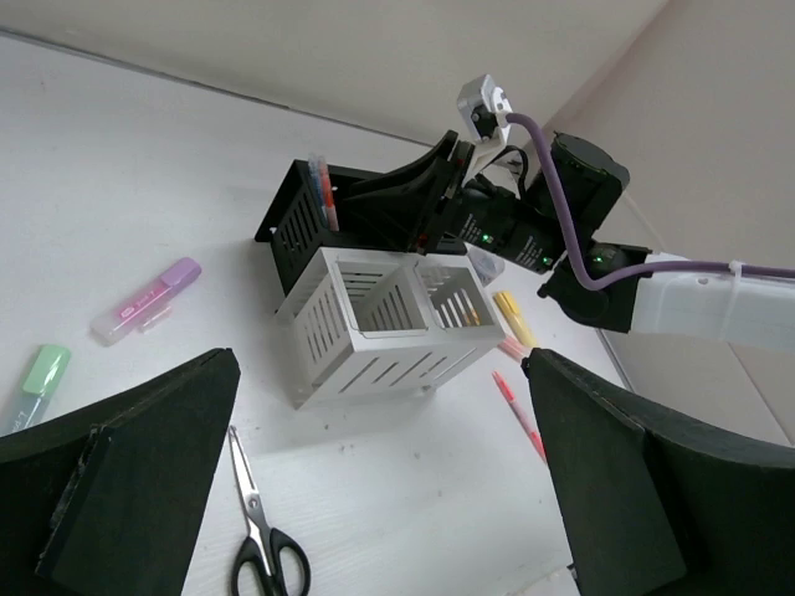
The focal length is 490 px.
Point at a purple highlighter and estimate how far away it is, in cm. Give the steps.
Pixel: (144, 307)
Edges: (101, 337), (200, 268)
Apparent size = sqrt((200 - 101)^2 + (337 - 268)^2) = 121 px
Actual size: about 11.5 cm
Distance from the camera = focal length * actual size / apparent size = 490 * 11.5 / 121 = 46.6 cm
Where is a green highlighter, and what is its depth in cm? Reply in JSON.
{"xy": [26, 410], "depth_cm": 35.5}
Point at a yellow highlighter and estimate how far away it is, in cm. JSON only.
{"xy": [506, 303], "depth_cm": 74.7}
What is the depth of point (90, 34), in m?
0.586
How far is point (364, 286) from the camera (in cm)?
49.0
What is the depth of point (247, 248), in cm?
55.6
